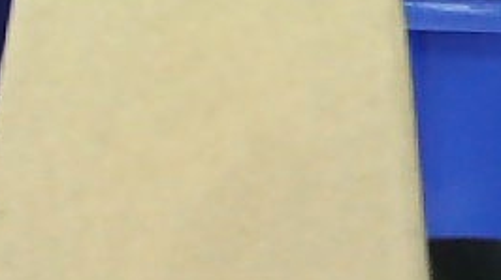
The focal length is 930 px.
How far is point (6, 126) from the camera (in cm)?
9.3
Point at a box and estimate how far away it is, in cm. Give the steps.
Pixel: (206, 100)
Edge pixels: (0, 80), (409, 80)
Span in the image = 409 - 0 = 409 px
Real span ~ 4.1 cm
Depth = focal length * real span / span in the image = 930 * 4.1 / 409 = 9.3 cm
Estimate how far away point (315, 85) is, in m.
0.092
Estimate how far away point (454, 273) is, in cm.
9.7
